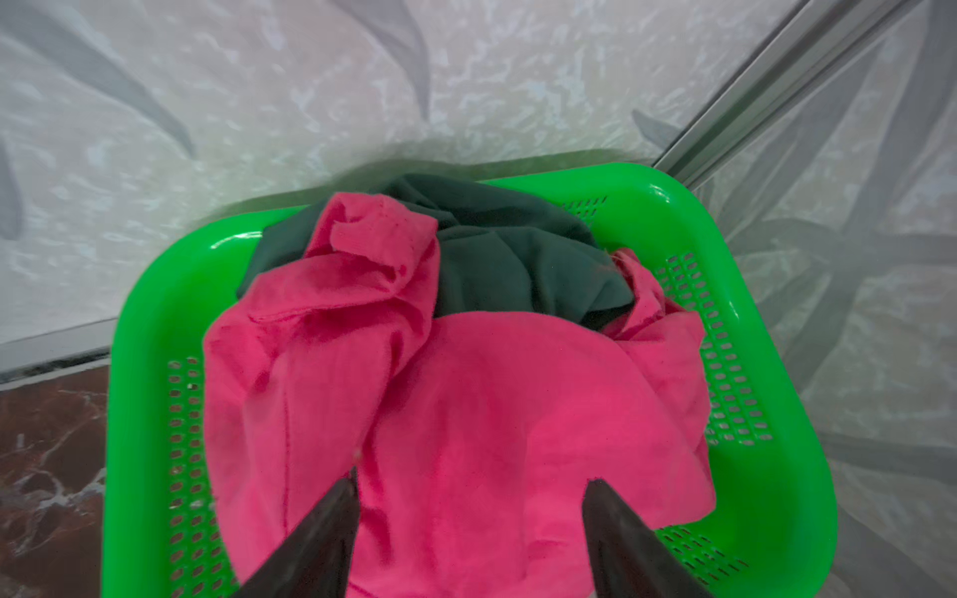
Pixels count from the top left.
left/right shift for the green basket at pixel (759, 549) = 7.0 inches to the right
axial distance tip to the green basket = 2.1 inches
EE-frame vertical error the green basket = 5.0 inches down
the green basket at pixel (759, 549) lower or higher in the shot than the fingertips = lower
